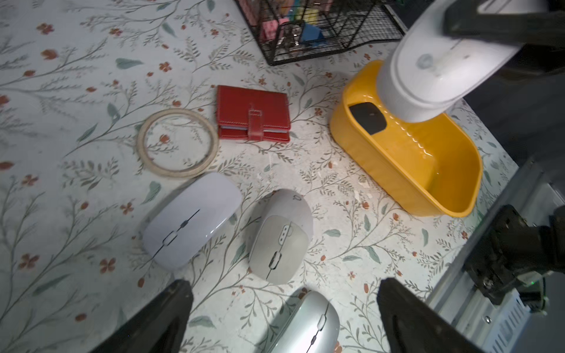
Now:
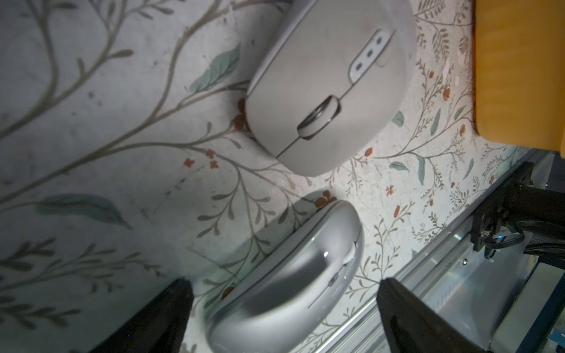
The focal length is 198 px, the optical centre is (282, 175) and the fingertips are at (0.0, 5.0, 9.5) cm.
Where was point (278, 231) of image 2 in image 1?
[281, 318]
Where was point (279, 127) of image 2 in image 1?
[262, 267]
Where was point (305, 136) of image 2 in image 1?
[272, 268]
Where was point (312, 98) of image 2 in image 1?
[270, 254]
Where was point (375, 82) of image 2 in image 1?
[291, 240]
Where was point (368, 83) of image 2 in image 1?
[287, 242]
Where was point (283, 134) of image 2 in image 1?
[265, 269]
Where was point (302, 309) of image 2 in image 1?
out of view
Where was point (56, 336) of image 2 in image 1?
out of view
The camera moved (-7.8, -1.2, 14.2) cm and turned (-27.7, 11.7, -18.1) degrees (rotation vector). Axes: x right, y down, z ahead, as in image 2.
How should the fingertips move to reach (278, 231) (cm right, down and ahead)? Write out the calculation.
Same point in image 1: (281, 318)
Lens distortion: small
With the camera's turn undone = (281, 318) rotated by (27.7, -11.7, 18.1) degrees = (219, 195)
Parallax in x = 219 - 278 = -59 px
Pixels from centre = 219 - 282 = -63 px
Depth = (focal length * move right - pixels from centre * move ahead) / parallax = (198 * (-7.8) - (-63) * 14.2) / (-59) = (-1544.4 - (-894.6)) / (-59) = -649.8 / (-59) = 11.0 cm
Right of the camera ~ -0.2 cm
Down from the camera ~ 2.9 cm
From the fingertips = (right, down, depth) - fingertips = (-0.2, 2.9, 11.0) - (0.0, 5.0, 9.5) = (-0.2, -2.1, 1.5) cm
Between the fingers? no
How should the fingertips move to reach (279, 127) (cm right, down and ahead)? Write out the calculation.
Same point in image 1: (262, 267)
Lens distortion: small
With the camera's turn undone = (262, 267) rotated by (27.7, -11.7, 18.1) degrees = (211, 152)
Parallax in x = 211 - 279 = -68 px
Pixels from centre = 211 - 282 = -71 px
Depth = (focal length * move right - pixels from centre * move ahead) / parallax = (198 * (-7.8) - (-71) * 14.2) / (-68) = (-1544.4 - (-1008.2)) / (-68) = -536.2 / (-68) = 7.9 cm
Right of the camera = (x - centre x) * depth / focal length = (279 - 282) * 7.9 / 198 = -0.1 cm
Down from the camera = (y - centre y) * depth / focal length = (127 - 175) * 7.9 / 198 = -1.9 cm
From the fingertips = (right, down, depth) - fingertips = (-0.1, -1.9, 7.9) - (0.0, 5.0, 9.5) = (-0.1, -6.9, -1.6) cm
Between the fingers? no
